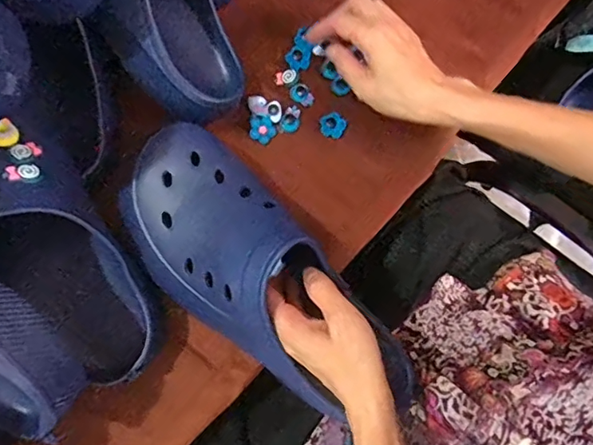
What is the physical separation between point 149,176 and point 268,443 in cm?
29.0

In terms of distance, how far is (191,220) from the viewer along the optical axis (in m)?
0.418

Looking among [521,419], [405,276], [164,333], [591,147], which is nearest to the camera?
[521,419]

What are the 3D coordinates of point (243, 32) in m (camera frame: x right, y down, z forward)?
(-0.054, -0.193, 0.521)

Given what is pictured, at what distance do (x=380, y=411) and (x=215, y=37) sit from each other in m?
0.362

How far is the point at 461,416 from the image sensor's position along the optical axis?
0.430 metres

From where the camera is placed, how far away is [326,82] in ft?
1.700

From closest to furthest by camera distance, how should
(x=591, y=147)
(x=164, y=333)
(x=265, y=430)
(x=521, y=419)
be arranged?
(x=521, y=419) → (x=591, y=147) → (x=164, y=333) → (x=265, y=430)

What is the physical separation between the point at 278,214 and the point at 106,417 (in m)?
0.231

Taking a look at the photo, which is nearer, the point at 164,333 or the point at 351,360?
the point at 351,360

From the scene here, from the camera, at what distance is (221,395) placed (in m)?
0.471

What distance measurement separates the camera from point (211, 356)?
467 mm

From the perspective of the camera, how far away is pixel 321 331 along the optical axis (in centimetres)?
37.6

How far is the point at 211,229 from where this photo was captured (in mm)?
414

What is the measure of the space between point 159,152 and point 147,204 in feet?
0.150

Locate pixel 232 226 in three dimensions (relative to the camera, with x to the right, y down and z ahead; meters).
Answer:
(-0.051, 0.003, 0.411)

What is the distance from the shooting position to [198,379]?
1.530 ft

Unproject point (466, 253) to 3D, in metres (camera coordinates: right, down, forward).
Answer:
(0.194, 0.036, 0.586)

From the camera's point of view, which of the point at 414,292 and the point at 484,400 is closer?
the point at 484,400

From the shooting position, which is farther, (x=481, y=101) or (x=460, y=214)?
(x=460, y=214)

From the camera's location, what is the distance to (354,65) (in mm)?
459

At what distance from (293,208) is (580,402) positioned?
0.274 meters

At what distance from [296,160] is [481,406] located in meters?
0.273
